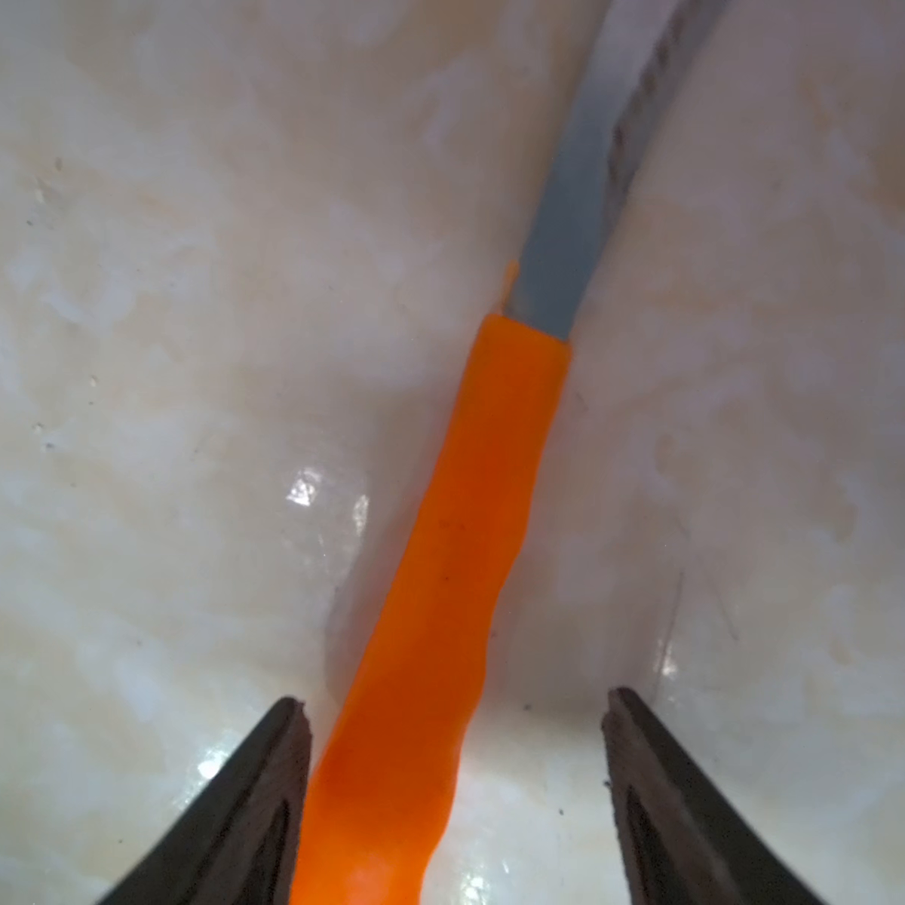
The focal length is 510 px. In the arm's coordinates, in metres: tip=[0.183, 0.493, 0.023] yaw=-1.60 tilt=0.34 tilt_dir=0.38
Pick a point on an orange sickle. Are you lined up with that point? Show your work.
Orange sickle: pixel (497, 428)
Going straight down, the gripper lands at: (461, 728)
Offset right in the picture ≈ 0.005 m
Offset up in the picture ≈ 0.053 m
Picture right, in the arm's axes = (cos(yaw), sin(yaw)) = (cos(-1.60), sin(-1.60)) = (-0.029, -1.000)
Picture up, in the arm's axes = (-sin(yaw), cos(yaw)) = (1.000, -0.029)
Move = offset right × picture right + offset up × picture up = 0.005 × (-0.029, -1.000) + 0.053 × (1.000, -0.029) = (0.053, -0.007) m
Goal = tip + move = (0.183, 0.493) + (0.053, -0.007) = (0.236, 0.486) m
Length of the move = √(0.053² + (-0.007)²) = 0.053 m
Lined up (within 0.02 m)? 0.053 ≥ 0.02, so no
